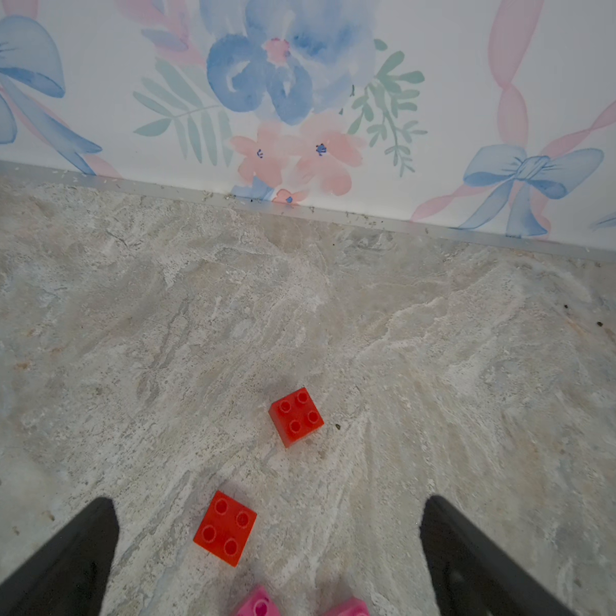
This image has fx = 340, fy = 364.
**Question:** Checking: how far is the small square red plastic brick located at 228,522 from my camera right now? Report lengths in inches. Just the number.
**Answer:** 8.9

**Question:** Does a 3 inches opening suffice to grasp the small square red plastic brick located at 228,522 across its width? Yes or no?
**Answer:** Yes.

